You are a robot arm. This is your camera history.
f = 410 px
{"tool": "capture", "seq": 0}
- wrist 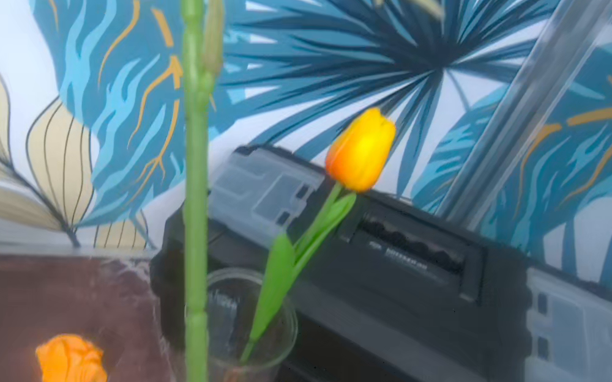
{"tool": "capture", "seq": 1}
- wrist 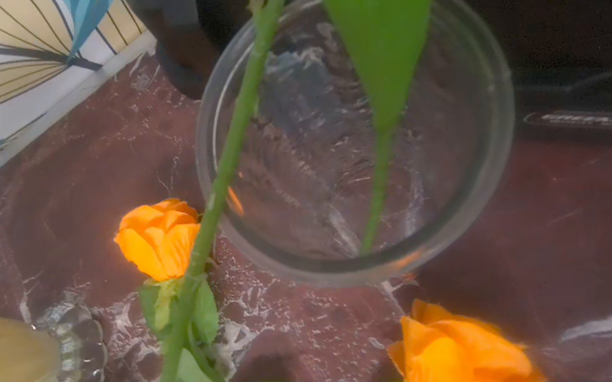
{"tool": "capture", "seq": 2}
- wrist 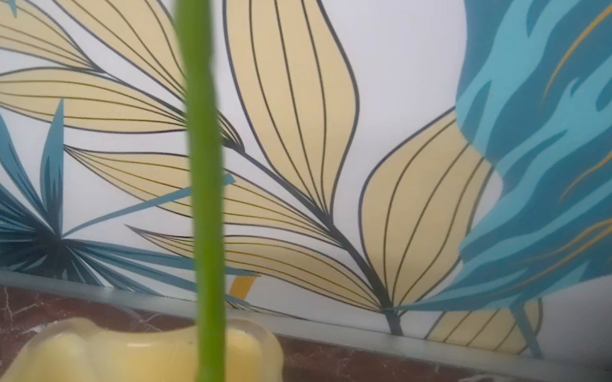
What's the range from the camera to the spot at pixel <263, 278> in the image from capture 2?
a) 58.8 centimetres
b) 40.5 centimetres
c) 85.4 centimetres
b) 40.5 centimetres
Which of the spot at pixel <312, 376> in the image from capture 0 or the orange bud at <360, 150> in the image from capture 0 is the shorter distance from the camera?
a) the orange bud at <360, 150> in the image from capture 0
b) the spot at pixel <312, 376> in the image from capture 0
a) the orange bud at <360, 150> in the image from capture 0
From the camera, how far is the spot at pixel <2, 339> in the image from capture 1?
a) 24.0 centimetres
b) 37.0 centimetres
a) 24.0 centimetres
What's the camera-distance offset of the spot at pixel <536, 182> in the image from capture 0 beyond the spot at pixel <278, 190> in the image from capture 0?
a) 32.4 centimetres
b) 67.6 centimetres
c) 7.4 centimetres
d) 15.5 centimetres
d) 15.5 centimetres
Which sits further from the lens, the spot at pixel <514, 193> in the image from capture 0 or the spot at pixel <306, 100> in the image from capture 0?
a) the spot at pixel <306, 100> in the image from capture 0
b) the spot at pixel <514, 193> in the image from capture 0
b) the spot at pixel <514, 193> in the image from capture 0
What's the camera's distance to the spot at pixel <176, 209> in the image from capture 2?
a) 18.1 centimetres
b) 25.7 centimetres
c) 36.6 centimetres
c) 36.6 centimetres
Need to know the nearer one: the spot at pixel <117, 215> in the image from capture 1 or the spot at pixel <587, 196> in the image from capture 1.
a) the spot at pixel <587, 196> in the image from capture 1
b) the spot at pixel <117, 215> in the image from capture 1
a) the spot at pixel <587, 196> in the image from capture 1
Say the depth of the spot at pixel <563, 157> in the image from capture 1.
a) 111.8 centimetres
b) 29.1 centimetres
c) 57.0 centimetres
b) 29.1 centimetres
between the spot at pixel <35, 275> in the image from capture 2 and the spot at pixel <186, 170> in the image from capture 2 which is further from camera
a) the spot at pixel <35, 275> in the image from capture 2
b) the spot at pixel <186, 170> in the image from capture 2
a) the spot at pixel <35, 275> in the image from capture 2
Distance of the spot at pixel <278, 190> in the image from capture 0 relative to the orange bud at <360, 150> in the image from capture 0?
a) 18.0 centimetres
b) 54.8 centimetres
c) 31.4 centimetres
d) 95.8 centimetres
a) 18.0 centimetres
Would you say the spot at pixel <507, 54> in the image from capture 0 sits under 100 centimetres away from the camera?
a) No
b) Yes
b) Yes
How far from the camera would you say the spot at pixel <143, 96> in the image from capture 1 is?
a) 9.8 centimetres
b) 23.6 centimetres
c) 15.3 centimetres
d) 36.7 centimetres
d) 36.7 centimetres
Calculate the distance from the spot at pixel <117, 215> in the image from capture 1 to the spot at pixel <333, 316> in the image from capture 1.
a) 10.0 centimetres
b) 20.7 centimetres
b) 20.7 centimetres
